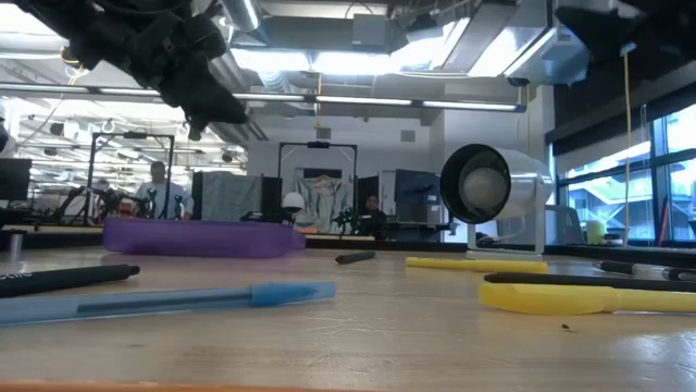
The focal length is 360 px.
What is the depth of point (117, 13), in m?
0.437
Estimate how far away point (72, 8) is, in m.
0.405
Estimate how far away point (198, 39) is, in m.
0.430
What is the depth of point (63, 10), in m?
0.402
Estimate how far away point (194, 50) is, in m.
0.439
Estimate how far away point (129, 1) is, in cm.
42.2
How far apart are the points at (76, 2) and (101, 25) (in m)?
0.035
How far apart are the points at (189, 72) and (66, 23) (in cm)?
16.2
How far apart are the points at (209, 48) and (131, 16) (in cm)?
10.0
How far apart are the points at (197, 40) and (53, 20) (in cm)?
15.4
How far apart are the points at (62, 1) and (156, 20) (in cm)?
14.1
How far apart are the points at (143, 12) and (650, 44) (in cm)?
57.0
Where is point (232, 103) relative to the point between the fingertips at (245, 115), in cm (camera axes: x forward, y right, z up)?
-1.6, -1.1, 1.0
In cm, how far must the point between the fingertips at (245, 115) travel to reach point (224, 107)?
2.7
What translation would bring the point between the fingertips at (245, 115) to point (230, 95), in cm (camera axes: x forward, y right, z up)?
-1.6, -1.3, 2.1
